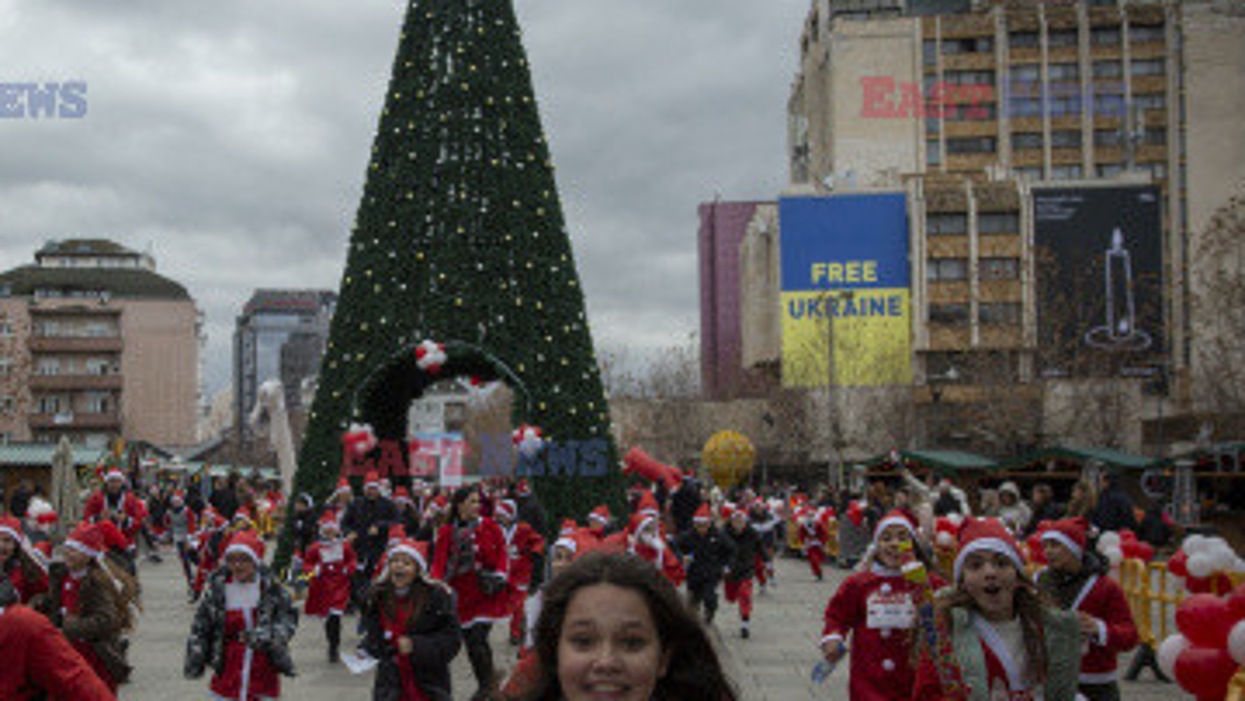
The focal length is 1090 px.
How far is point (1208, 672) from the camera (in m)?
3.791
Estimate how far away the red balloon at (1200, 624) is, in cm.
380.5
